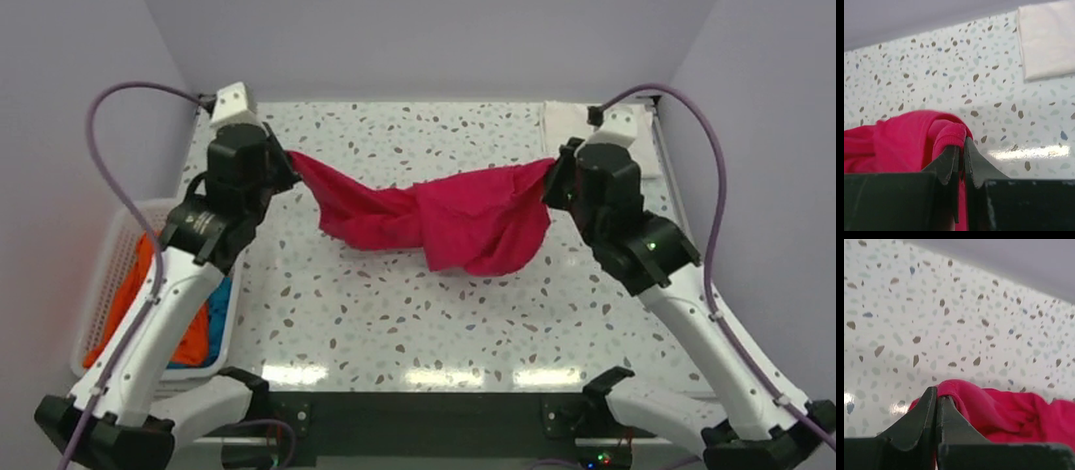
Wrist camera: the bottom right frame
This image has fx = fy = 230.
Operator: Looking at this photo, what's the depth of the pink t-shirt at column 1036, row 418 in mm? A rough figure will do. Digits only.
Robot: 379
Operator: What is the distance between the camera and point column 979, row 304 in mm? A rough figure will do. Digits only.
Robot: 564
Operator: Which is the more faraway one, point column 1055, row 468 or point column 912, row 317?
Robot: point column 912, row 317
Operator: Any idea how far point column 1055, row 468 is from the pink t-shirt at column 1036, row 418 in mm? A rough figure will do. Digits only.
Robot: 376
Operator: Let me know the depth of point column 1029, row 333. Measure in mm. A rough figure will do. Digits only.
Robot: 591
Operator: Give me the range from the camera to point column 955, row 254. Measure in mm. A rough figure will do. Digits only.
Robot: 588
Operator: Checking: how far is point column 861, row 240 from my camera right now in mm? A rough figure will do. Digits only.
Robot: 507
